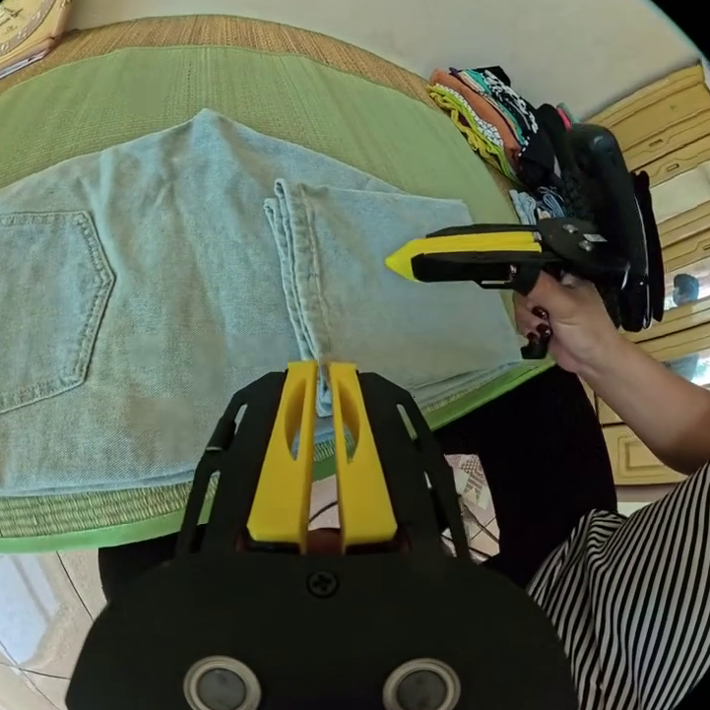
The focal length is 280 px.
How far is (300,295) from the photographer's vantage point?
0.256 meters

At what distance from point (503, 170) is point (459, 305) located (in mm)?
694

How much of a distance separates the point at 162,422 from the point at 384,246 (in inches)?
12.00

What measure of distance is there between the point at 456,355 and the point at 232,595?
1.129ft

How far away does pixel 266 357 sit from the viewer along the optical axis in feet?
0.782

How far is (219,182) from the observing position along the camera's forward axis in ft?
0.797

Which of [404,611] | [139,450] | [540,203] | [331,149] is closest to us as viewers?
[404,611]

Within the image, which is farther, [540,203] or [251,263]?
[540,203]

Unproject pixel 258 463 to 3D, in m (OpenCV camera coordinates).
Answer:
(-0.028, 0.032, 0.073)

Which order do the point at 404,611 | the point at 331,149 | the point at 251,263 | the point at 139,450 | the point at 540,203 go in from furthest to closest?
the point at 540,203
the point at 331,149
the point at 251,263
the point at 139,450
the point at 404,611

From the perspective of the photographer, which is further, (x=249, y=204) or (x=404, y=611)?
(x=249, y=204)

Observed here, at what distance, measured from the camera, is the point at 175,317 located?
0.663ft

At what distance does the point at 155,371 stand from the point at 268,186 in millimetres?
237

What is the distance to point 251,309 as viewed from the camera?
0.241 meters

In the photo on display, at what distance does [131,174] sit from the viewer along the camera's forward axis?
0.191m

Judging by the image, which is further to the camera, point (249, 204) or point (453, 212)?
point (453, 212)

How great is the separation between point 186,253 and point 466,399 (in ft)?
1.208

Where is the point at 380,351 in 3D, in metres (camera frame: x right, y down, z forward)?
(0.027, -0.004, 0.289)

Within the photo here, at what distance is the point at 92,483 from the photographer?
0.130 metres

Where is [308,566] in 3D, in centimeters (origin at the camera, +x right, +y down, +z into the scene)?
(-0.9, 4.4, 4.6)

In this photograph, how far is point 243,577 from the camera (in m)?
0.042

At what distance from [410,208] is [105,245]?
37.6 centimetres

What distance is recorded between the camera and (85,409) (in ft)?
0.474
